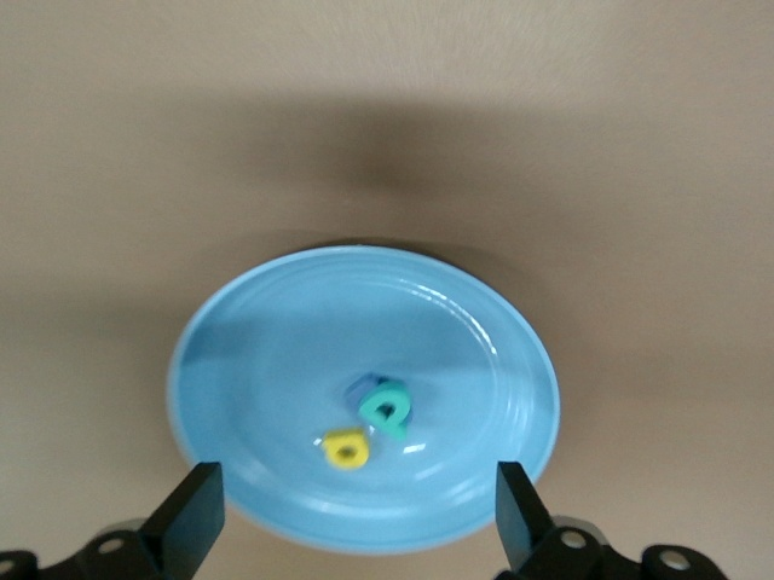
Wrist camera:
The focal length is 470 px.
Distance and direction, both horizontal and vertical, from the gripper's aim to the blue plate located at (270, 359)? -> 54 millimeters left and 21 millimeters up, then it's aligned.
How far should the end effector advance along its axis to be level with the blue plate located at (270, 359)? -> Still 86 millimeters.
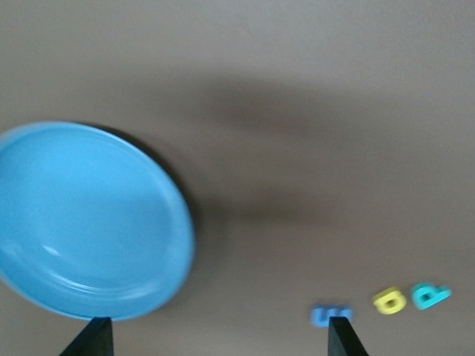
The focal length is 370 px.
Distance and direction, both horizontal and vertical, from the gripper's aim to the blue plate located at (78, 220)? -> 145 millimeters left and 15 millimeters up, then it's aligned.
How far should the end effector advance along its axis to be level with the blue plate located at (78, 220)? -> Still 178 millimeters.
